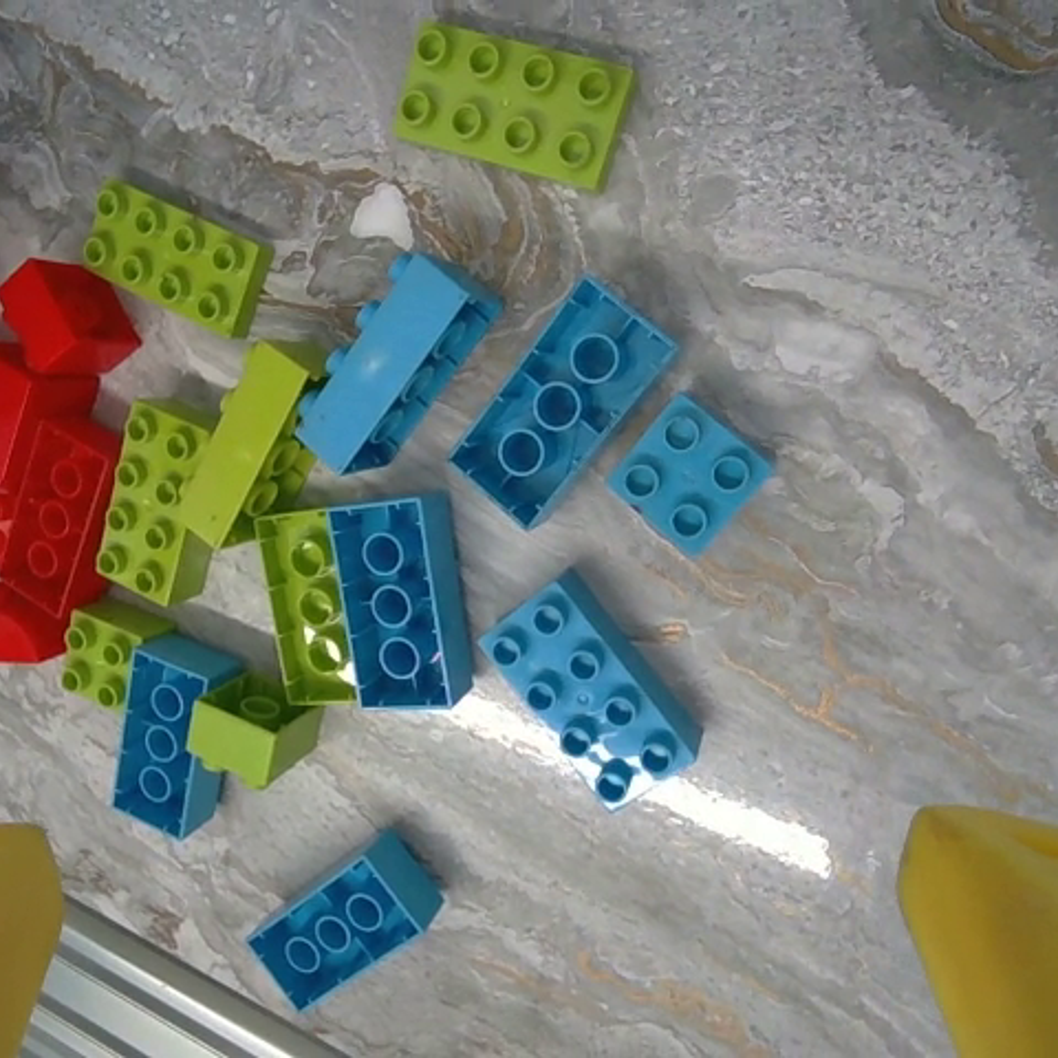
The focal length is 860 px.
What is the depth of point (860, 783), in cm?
24.1
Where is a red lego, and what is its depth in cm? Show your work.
Pixel: (67, 318)
Opposite edges: (36, 258), (94, 373)
Span in the image = √((94 − 36)² + (373 − 258)²) = 129 px
Actual span ≈ 4.0 cm
Depth = focal length × actual span / span in the image = 860 × 4.0 / 129 = 26.7 cm
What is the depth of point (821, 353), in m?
0.23
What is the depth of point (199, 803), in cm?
30.2
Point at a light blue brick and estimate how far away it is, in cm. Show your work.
Pixel: (558, 649)
Opposite edges: (525, 603), (662, 779)
Span in the image = √((662 − 525)² + (779 − 603)²) = 223 px
Actual span ≈ 6.1 cm
Depth = focal length × actual span / span in the image = 860 × 6.1 / 223 = 23.5 cm
